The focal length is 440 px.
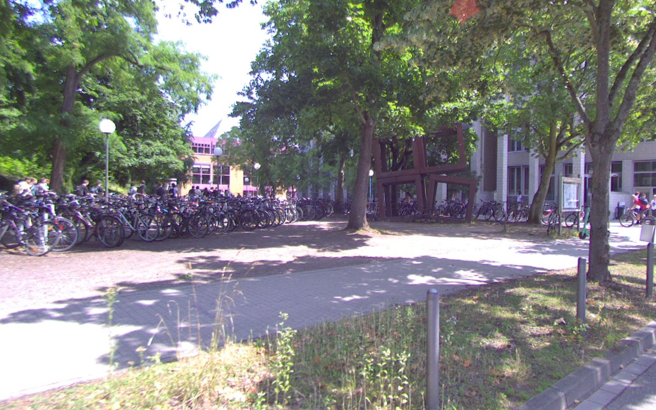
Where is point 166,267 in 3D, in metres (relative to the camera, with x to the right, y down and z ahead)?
(-2.78, 1.04, 7.58)

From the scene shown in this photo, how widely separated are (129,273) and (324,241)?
18.8 feet

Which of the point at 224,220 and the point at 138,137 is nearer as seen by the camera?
the point at 224,220

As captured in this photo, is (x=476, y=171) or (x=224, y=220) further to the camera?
(x=476, y=171)

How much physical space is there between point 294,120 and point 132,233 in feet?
52.3

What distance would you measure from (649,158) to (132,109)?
1594 inches

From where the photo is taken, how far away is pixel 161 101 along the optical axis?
1366 inches

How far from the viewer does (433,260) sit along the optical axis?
915 cm

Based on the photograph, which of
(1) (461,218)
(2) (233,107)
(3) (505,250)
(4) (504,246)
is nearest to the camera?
(3) (505,250)

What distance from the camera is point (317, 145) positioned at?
24.3 m

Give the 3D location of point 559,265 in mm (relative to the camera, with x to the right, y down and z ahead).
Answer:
(4757, 1204, 8982)

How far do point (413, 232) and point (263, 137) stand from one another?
55.4 ft

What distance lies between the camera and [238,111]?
3004 cm

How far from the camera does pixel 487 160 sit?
4629 cm

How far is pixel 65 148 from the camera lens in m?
23.0

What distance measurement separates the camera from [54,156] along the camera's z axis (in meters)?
22.7

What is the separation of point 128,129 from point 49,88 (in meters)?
9.62

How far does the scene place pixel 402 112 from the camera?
11.2 meters

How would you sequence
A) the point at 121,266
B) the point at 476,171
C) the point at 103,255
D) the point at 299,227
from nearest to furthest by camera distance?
the point at 121,266 < the point at 103,255 < the point at 299,227 < the point at 476,171

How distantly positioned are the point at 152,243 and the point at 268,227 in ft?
20.7

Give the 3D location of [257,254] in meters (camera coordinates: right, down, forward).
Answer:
(-1.48, 1.01, 9.25)

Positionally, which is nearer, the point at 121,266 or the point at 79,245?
the point at 121,266

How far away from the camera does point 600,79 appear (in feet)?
23.6
